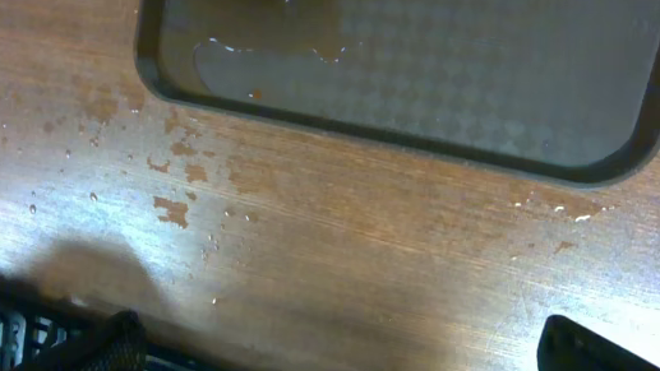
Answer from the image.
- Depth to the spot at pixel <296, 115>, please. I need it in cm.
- 34.3 cm
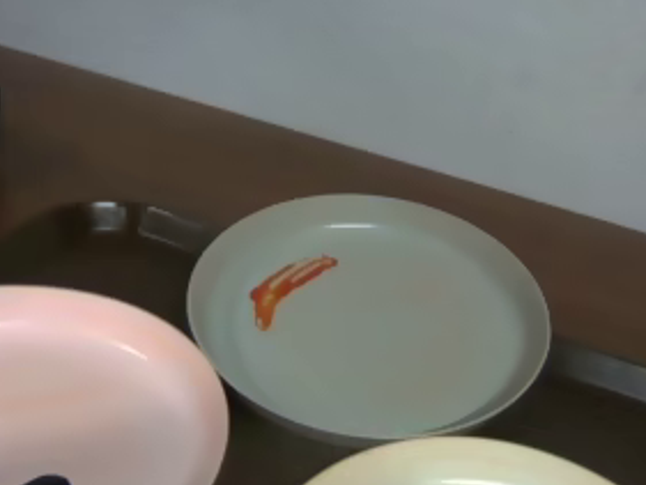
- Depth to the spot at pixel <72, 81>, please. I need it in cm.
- 69.0 cm
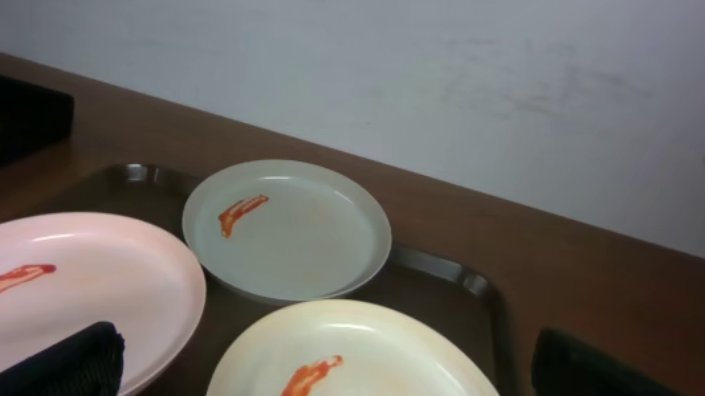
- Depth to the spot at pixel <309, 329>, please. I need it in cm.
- 30.9 cm
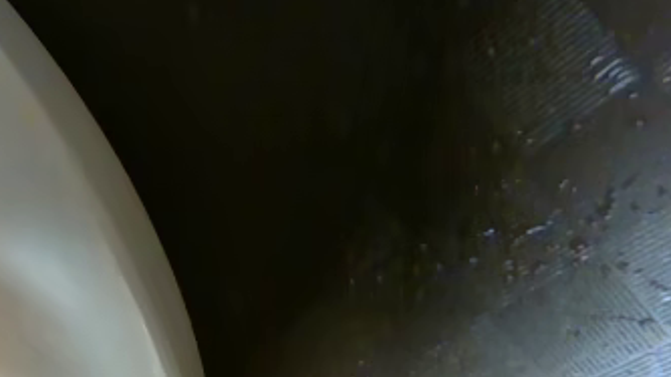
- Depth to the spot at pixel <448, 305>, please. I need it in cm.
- 7.8 cm
